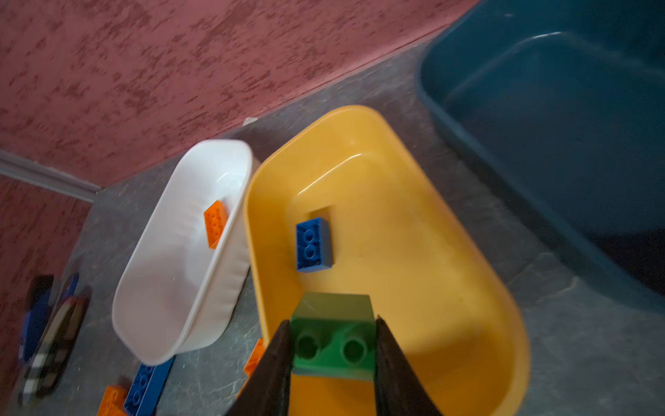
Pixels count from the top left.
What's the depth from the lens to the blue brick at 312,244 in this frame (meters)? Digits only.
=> 0.242
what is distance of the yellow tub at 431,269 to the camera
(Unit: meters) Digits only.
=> 0.202
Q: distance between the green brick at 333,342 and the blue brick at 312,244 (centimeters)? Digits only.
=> 15.9
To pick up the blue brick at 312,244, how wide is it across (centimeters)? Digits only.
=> 3.8
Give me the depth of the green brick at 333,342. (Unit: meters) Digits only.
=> 0.084
